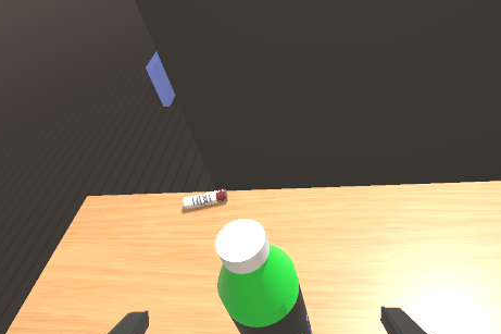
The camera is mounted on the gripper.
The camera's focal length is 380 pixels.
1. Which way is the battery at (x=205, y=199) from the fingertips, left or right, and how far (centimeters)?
6.7 cm left or so.
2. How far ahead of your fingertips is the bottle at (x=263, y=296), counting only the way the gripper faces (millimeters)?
About 90 mm, forward only.
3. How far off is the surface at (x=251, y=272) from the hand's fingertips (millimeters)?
Distance is 91 mm.
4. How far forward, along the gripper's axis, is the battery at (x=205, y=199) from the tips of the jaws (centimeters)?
I'd say 30.4 cm.
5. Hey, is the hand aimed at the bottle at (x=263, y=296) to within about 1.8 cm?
nope
